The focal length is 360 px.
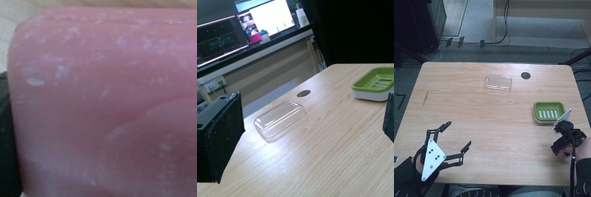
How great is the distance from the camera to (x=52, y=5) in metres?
0.109

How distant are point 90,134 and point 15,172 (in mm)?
20

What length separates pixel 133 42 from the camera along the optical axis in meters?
0.062

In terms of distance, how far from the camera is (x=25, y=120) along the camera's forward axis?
0.072m

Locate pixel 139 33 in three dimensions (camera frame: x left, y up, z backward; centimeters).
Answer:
(-0.7, 1.1, -6.2)

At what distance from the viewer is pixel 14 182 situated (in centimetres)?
8.0

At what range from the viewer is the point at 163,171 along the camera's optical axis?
2.76 inches

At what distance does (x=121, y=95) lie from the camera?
6.5 cm

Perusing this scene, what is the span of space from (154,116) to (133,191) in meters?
0.018

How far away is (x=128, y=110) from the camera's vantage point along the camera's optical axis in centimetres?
6.6

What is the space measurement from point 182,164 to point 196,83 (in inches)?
0.68

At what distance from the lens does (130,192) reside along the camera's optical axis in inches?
2.91

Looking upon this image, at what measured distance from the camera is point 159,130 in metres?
0.066

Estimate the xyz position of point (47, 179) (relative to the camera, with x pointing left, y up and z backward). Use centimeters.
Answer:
(1.0, -1.6, -7.7)

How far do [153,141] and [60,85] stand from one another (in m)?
0.020

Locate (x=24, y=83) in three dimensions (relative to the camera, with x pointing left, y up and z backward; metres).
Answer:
(0.013, 0.003, -0.068)

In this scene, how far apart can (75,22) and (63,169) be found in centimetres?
2.9
